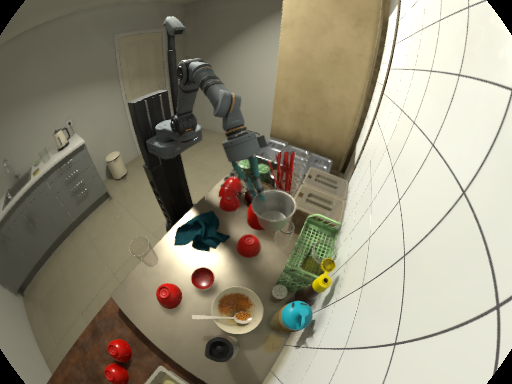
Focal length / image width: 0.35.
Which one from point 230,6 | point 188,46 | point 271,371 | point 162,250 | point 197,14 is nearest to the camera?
point 271,371

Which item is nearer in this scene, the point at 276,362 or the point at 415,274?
the point at 415,274

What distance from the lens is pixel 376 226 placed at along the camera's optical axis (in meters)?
0.291

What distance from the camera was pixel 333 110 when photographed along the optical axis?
3.133 ft

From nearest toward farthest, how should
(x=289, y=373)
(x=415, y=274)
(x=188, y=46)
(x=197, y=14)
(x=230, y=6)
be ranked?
(x=415, y=274) < (x=289, y=373) < (x=230, y=6) < (x=197, y=14) < (x=188, y=46)

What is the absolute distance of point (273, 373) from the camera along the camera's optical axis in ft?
1.130

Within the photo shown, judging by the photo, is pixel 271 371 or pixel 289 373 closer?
pixel 289 373

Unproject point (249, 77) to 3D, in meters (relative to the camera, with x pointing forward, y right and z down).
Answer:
(2.307, -0.096, -1.694)

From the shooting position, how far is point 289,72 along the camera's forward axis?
3.058ft

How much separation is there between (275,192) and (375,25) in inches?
41.00

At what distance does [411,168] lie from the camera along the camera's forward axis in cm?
21.2

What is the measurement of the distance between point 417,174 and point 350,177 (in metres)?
0.722

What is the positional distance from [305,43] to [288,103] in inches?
16.45

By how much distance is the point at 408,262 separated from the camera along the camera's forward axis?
0.144 meters

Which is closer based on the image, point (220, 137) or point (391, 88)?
point (391, 88)

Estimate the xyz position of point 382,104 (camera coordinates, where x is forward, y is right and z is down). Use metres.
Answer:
(0.502, 0.470, -0.325)

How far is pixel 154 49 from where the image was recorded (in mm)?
1904

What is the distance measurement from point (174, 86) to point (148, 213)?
58.05 inches

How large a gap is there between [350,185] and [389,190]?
510 millimetres

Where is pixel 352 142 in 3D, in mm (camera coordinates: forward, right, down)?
(1013, 616, -316)

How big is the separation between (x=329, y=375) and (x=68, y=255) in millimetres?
2570

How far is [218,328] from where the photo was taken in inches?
19.31

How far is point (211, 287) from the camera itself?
602 mm
